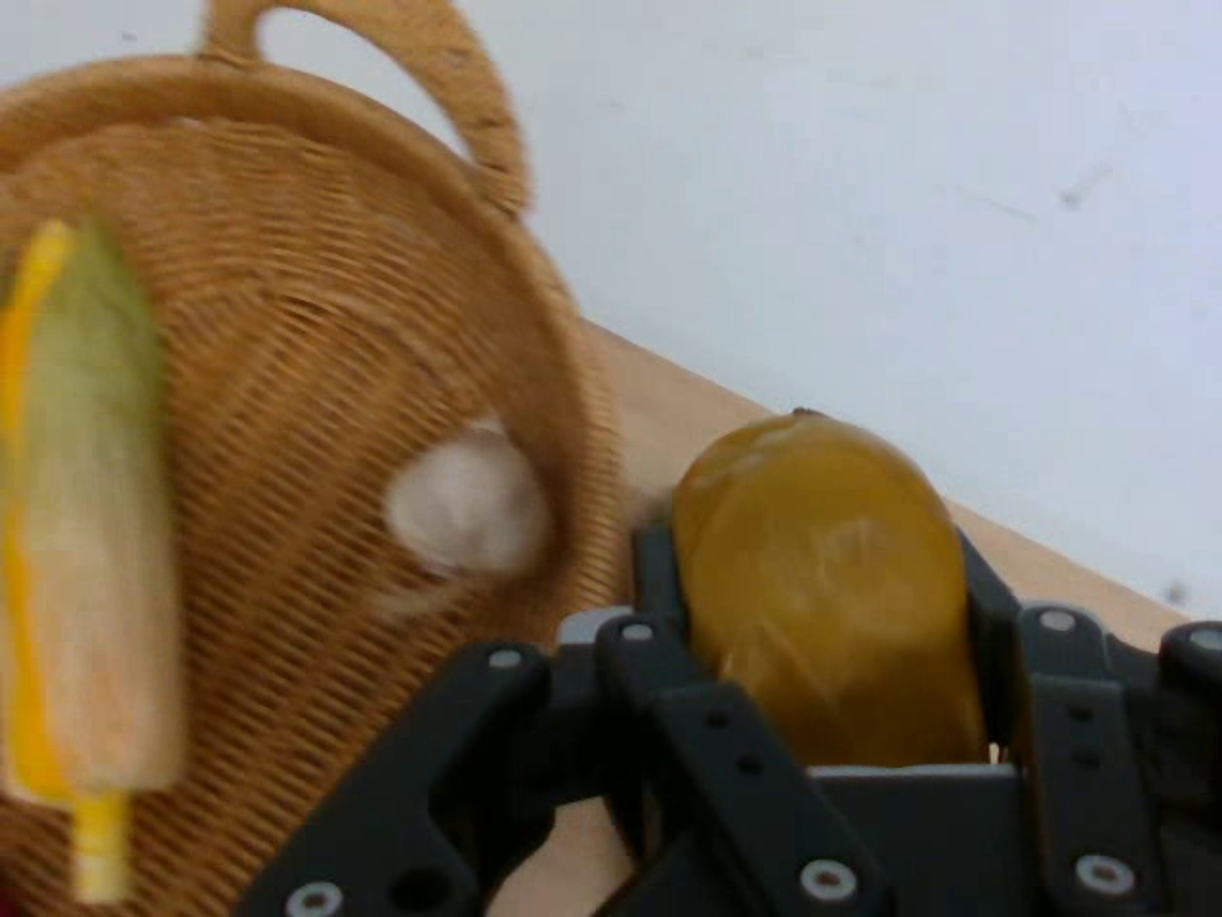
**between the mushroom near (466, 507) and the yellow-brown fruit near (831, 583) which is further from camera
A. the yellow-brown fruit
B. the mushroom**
B

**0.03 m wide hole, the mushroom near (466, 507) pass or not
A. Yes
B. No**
B

